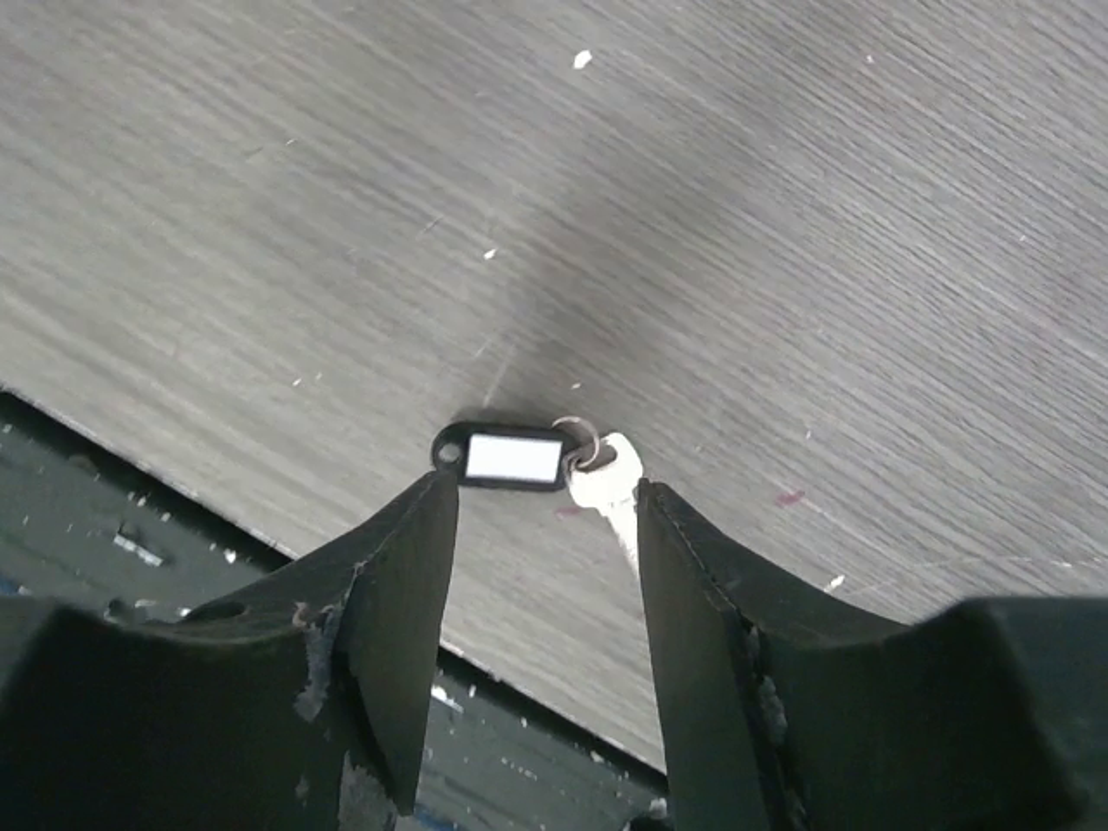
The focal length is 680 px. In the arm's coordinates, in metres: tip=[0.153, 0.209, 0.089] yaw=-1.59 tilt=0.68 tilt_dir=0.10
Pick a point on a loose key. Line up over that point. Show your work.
Loose key: pixel (598, 489)
Going straight down, the gripper lands at: (569, 425)
Gap right in the image ≈ 0.009 m
Gap up in the image ≈ -0.021 m
Image right, in the arm's axes = (cos(yaw), sin(yaw)) = (cos(-1.59), sin(-1.59)) = (-0.019, -1.000)
Image up, in the arm's axes = (-sin(yaw), cos(yaw)) = (1.000, -0.019)
Move = gap right * image right + gap up * image up = 0.009 * (-0.019, -1.000) + (-0.021) * (1.000, -0.019) = (-0.021, -0.009) m
New position = tip + move = (0.153, 0.209) + (-0.021, -0.009) = (0.132, 0.200) m
Distance to move = sqrt((-0.021)^2 + (-0.009)^2) = 0.023 m
Lined up already (within 0.02 m)? 0.023 >= 0.02, so no
